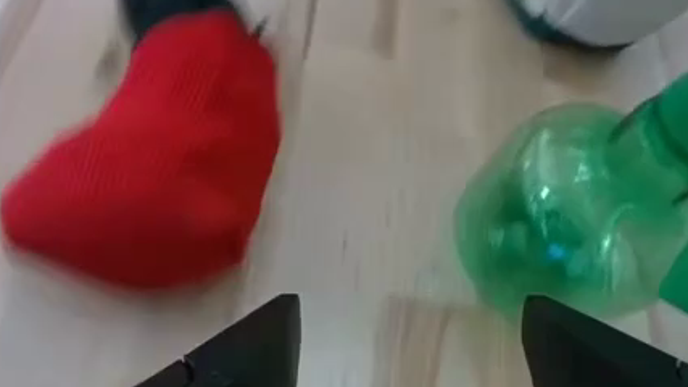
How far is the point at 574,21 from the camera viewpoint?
0.27m

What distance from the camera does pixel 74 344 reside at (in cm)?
18.1

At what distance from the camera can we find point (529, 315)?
10.1cm

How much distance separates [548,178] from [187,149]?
0.13 metres

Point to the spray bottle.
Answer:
(580, 212)

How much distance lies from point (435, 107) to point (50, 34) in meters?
0.18

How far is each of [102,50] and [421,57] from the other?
0.511 ft

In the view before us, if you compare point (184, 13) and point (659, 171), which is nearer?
point (659, 171)

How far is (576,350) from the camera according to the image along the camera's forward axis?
3.20 inches

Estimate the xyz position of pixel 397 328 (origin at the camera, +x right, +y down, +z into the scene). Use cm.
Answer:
(2.2, 5.5, 20.9)

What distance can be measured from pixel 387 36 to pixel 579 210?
0.500 feet

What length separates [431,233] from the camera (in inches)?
9.21

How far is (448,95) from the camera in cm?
27.6

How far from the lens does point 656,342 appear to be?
0.762 feet

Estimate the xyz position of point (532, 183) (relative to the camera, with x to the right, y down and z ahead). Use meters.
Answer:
(0.071, -0.004, 0.193)

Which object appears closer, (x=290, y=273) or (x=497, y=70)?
(x=290, y=273)

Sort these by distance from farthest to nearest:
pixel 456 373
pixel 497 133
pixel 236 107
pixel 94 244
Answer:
pixel 497 133
pixel 456 373
pixel 236 107
pixel 94 244

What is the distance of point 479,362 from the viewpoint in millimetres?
210
